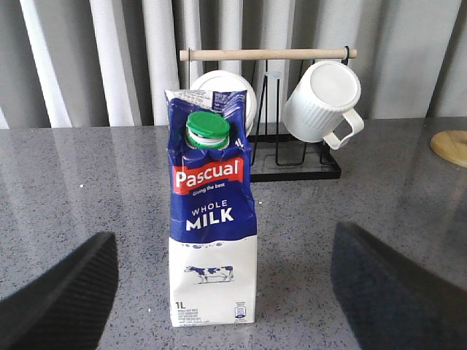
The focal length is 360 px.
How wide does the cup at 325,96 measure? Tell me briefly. 9.9 centimeters, roughly.
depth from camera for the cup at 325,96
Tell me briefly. Around 44.6 centimeters.
